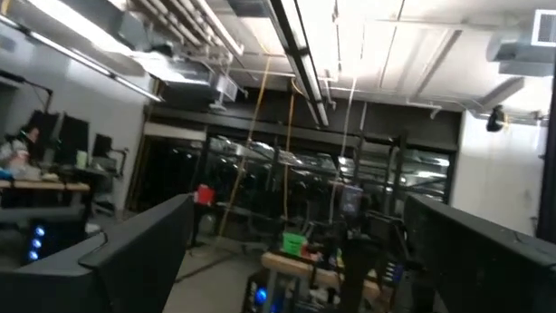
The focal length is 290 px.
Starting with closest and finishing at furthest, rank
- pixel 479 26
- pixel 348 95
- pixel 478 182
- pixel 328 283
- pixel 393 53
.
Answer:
pixel 328 283 < pixel 479 26 < pixel 393 53 < pixel 478 182 < pixel 348 95

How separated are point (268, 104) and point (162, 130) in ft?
6.658

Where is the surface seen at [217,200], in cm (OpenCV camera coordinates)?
(-98.6, 71.1, 477.9)

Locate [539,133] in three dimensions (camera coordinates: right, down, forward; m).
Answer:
(3.225, -0.279, 3.618)

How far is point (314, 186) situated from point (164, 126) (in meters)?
2.963

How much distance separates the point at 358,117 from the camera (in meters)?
4.649

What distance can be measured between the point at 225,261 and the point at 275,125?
2.267m

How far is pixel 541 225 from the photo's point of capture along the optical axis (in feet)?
1.932

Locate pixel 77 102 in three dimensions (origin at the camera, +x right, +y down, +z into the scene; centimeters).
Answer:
(-310.7, -82.6, 447.5)

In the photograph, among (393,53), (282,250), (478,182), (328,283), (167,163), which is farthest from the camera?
(167,163)

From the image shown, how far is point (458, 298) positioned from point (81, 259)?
0.312 ft

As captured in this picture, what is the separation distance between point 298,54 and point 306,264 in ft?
4.970

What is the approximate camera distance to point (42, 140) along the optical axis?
11.038ft

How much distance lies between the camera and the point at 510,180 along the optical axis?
363.7cm

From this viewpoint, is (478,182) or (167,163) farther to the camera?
(167,163)

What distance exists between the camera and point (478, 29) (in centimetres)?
247.6

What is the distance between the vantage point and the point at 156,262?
0.261 feet

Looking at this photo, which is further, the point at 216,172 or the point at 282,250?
the point at 216,172

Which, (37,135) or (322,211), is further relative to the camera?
(322,211)

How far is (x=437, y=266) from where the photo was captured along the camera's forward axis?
0.293 feet

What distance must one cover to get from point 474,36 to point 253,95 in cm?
331.0

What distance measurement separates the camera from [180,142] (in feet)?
17.213

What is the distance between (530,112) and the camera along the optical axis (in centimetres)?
372.3
